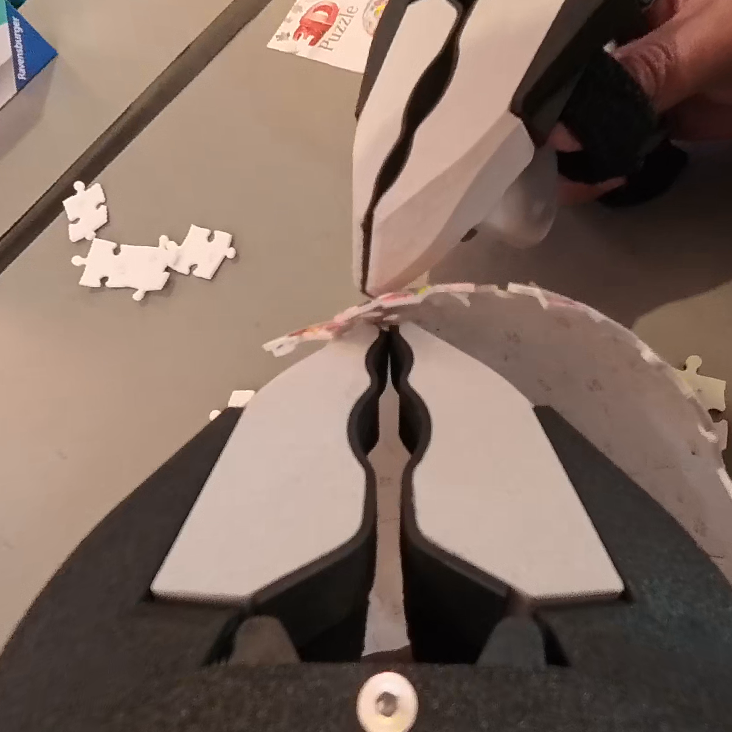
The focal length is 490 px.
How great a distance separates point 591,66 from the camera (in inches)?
4.77

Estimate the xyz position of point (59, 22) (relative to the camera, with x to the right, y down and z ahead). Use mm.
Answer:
(-214, -243, 360)

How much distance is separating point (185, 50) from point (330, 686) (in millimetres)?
372

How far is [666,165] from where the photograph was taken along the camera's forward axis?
21.0 centimetres

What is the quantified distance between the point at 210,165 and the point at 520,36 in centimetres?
21.9

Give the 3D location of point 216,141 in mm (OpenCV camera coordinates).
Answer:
(-86, -131, 292)

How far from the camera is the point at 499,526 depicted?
71 millimetres

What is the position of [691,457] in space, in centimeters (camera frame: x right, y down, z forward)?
(8.3, 2.3, 11.9)

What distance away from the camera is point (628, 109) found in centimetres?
13.1

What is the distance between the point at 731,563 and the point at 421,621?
10.9 cm

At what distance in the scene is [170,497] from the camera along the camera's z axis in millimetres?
79

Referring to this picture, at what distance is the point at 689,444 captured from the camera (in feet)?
0.388

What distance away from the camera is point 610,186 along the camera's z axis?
18.8cm

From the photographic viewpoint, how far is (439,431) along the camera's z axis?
8.9cm

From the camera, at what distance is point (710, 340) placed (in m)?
0.192
